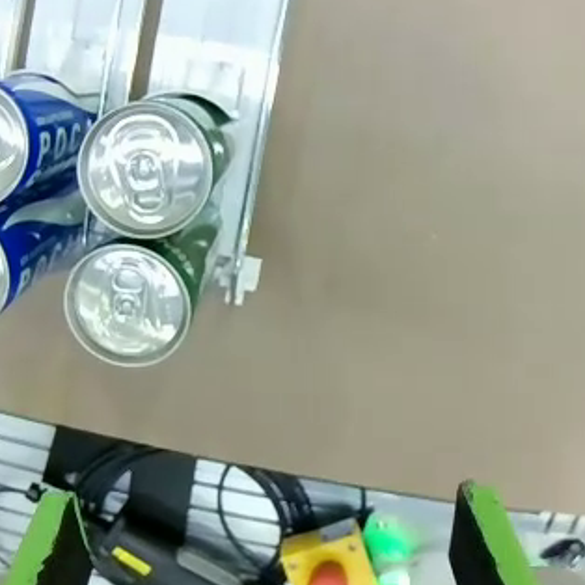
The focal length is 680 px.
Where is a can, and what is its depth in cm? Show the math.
Pixel: (153, 163)
Endpoints: (155, 97), (155, 237)
Span in pixels = 237 - 97 = 140 px
True span ~ 5.2 cm
Distance from the camera = focal length * true span / span in pixels = 680 * 5.2 / 140 = 25.3 cm
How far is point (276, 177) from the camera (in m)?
0.385
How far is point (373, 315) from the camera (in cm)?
41.1
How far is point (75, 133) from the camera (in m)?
0.294
